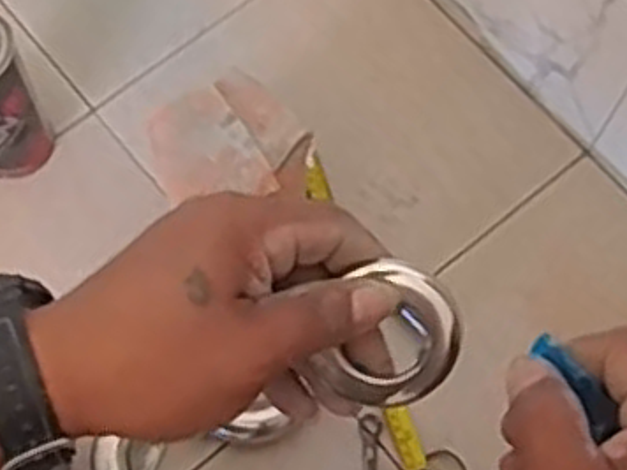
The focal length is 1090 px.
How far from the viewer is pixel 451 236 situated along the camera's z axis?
91.1cm

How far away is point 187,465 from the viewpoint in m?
0.835

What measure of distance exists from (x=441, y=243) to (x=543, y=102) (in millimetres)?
157

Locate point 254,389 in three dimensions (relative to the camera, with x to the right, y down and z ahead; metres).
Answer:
(-0.020, 0.052, 0.365)

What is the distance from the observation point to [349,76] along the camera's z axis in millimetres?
933

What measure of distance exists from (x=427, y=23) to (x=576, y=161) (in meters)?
0.181

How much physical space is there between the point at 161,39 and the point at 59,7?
96mm

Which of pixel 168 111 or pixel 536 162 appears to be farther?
pixel 536 162

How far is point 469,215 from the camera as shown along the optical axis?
3.012ft

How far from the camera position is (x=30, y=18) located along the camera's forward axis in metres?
0.969

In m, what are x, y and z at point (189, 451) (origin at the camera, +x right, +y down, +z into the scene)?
(-0.097, 0.169, 0.840)

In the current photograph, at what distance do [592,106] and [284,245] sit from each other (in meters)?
0.572

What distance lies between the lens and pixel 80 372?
0.344 m

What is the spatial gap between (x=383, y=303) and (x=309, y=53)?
0.559 m

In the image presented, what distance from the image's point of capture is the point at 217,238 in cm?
36.3

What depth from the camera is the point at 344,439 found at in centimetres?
84.3

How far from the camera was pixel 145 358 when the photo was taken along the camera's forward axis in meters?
0.348

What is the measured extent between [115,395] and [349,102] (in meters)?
0.613

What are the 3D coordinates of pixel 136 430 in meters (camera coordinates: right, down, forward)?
(-0.058, 0.064, 0.354)

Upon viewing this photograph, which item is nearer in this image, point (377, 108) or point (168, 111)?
point (168, 111)
